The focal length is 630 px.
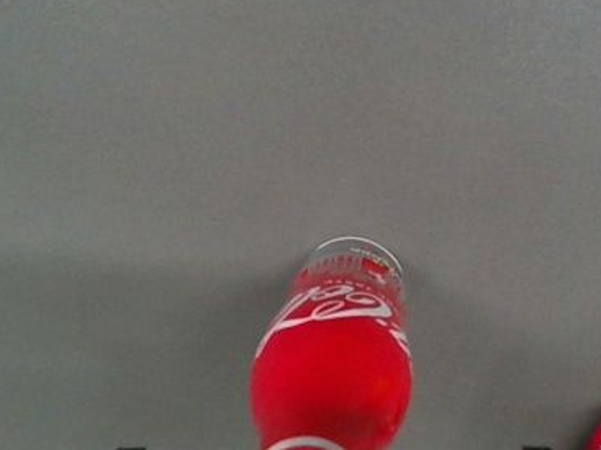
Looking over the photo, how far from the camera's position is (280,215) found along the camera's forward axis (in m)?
0.303

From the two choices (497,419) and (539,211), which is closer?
(539,211)

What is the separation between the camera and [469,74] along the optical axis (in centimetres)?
28.2

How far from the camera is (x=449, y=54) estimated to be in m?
0.281

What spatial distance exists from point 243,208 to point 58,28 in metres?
0.115

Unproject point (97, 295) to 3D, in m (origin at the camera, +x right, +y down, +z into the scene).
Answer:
(-0.099, 0.035, 0.320)

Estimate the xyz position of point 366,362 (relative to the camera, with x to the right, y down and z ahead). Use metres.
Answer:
(0.020, 0.041, 0.188)

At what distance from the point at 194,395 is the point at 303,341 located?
0.149 meters

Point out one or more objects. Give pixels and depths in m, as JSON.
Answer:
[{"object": "bottle", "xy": [328, 405], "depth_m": 0.174}]

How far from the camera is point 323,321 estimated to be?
0.201m

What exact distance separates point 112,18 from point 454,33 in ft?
0.504

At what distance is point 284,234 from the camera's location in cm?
30.5

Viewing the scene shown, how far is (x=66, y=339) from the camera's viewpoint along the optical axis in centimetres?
32.6

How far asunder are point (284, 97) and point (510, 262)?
0.132 metres

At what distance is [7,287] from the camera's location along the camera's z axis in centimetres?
32.4

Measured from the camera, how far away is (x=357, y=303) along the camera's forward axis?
212 mm

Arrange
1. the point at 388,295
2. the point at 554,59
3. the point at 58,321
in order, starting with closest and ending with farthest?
the point at 388,295
the point at 554,59
the point at 58,321

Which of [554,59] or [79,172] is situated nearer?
[554,59]
